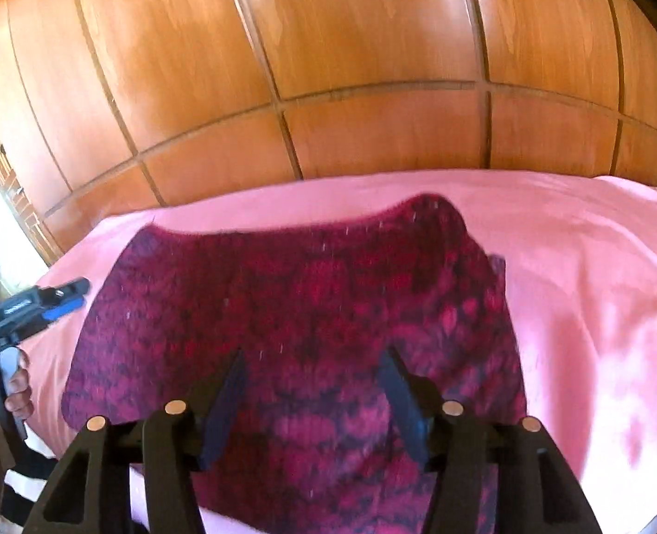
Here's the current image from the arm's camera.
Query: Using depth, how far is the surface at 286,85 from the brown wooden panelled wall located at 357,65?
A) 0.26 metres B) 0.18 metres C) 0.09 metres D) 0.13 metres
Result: D)
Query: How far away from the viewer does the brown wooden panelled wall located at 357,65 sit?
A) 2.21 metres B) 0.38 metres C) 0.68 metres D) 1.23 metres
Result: B)
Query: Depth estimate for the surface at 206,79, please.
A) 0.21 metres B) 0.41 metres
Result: B)
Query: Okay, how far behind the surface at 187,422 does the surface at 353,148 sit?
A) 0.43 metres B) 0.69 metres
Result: A)
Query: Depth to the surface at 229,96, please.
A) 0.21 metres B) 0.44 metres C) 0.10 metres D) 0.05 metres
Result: B)
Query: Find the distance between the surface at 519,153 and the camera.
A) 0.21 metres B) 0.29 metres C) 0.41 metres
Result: C)
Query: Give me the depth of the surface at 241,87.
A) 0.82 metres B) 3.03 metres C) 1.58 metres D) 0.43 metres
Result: D)
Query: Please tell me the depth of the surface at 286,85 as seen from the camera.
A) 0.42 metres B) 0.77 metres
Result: A)
